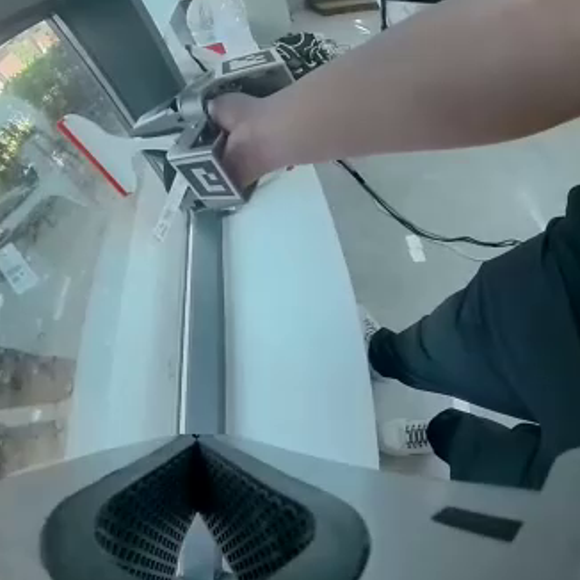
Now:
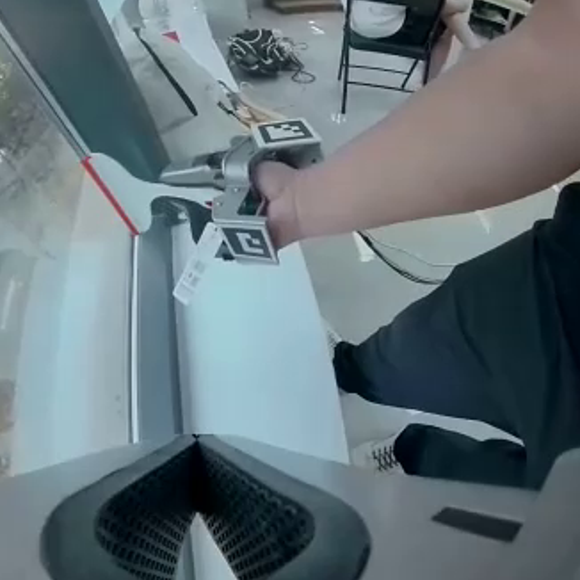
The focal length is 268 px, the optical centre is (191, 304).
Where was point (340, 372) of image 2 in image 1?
[379, 359]
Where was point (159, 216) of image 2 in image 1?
[211, 216]
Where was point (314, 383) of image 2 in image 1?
[346, 370]
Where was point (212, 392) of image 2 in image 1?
[253, 367]
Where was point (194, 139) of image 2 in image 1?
hidden
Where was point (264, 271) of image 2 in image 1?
[303, 263]
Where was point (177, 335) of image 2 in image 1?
[224, 317]
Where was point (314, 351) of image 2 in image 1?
[348, 338]
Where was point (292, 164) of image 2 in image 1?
moved
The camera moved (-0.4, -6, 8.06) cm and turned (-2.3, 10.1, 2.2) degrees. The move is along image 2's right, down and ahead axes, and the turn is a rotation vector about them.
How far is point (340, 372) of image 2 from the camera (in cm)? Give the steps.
Same point in image 1: (379, 359)
Lens distortion: too large to triangulate
Depth ≈ 71.8 cm
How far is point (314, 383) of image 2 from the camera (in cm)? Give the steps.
Same point in image 1: (346, 370)
Lens distortion: too large to triangulate
Depth ≈ 45.8 cm
